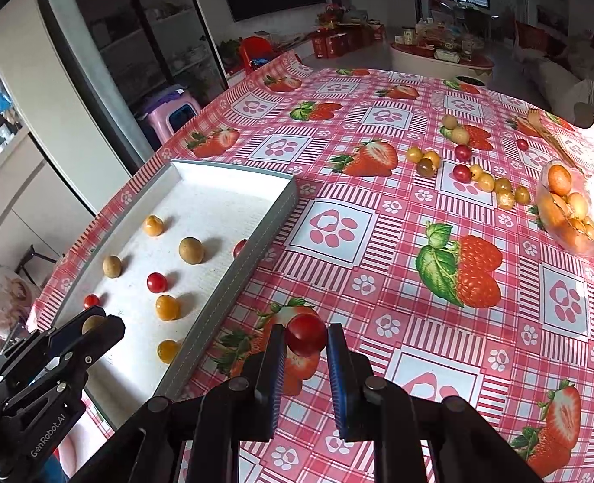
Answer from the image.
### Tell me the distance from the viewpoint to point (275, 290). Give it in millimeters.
approximately 227 millimeters

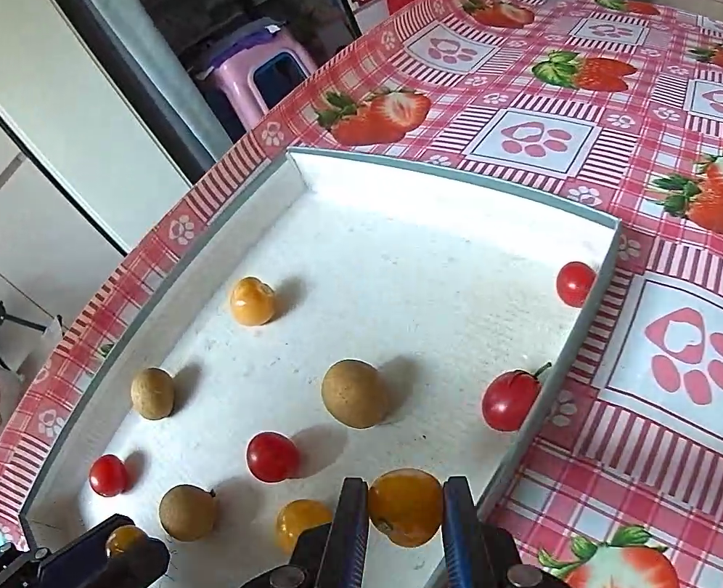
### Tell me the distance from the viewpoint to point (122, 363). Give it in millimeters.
approximately 233 millimeters

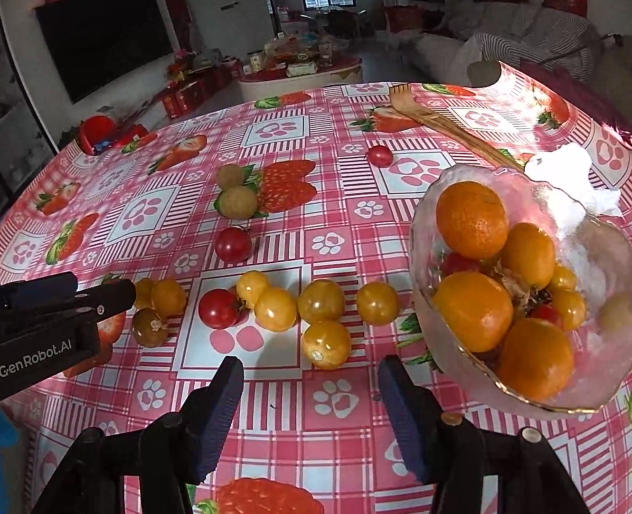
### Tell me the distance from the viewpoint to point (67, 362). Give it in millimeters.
approximately 75 millimeters

